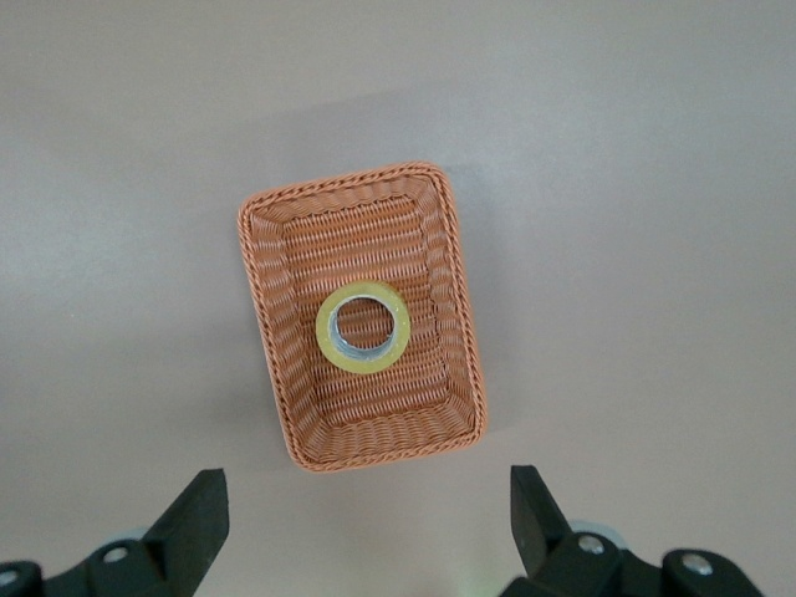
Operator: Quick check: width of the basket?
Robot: About 0.241 metres.
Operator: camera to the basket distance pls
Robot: It's roughly 0.593 metres from the lens.
